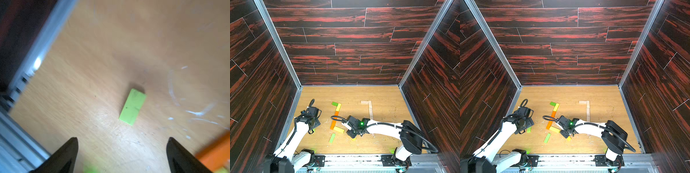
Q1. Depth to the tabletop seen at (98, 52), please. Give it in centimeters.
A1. It's 19.4 cm away.

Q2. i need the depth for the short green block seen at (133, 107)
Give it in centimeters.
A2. The camera is 17.4 cm from the short green block seen at (133, 107).

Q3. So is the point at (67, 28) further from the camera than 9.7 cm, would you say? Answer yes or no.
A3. yes

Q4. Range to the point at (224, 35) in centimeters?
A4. About 15.8 cm.

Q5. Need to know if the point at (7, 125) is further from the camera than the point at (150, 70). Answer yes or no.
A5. yes

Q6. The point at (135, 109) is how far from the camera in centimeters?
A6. Close to 17.4 cm.

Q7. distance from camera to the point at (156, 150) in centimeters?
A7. It's roughly 18.4 cm from the lens.

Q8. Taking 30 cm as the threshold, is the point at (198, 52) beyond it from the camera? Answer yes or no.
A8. no

